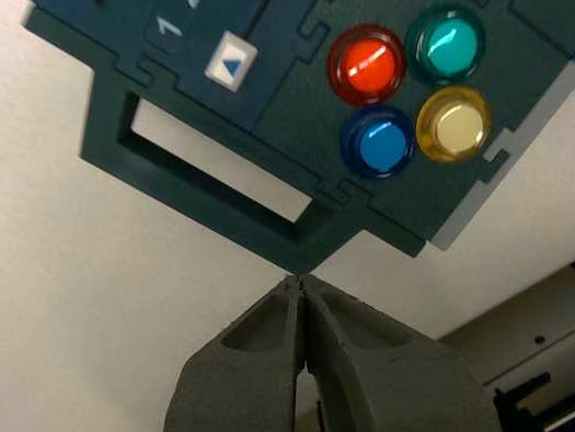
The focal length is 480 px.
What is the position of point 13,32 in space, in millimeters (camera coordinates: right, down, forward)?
(-155, -104, 259)

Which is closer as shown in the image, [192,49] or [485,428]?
[485,428]

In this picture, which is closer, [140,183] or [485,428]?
[485,428]

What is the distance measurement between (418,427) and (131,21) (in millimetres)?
176

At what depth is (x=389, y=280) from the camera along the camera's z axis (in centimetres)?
33.1

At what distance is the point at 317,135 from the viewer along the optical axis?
0.206 m

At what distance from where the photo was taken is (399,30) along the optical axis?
0.194 meters

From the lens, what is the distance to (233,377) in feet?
0.256

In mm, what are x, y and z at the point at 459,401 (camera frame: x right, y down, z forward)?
(26, 28, 73)

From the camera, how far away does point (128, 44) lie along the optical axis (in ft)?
0.612

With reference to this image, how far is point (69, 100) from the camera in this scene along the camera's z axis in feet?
0.901

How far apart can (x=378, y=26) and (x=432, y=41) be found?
0.022 m

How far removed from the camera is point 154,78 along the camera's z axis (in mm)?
192

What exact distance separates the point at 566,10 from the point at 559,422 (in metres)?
0.308

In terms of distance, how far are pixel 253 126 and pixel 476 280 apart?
21.8cm

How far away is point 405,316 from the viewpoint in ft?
1.128

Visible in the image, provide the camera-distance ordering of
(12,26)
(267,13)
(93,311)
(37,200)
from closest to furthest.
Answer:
1. (267,13)
2. (12,26)
3. (37,200)
4. (93,311)

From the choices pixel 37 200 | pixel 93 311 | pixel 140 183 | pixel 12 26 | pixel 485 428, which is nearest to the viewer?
pixel 485 428

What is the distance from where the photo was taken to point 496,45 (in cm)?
19.9

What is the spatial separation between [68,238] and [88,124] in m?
0.136

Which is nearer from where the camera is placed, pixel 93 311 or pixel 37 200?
pixel 37 200

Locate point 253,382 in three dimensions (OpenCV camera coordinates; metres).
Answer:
(-0.006, 0.027, 0.077)

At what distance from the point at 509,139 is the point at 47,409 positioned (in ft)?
1.188
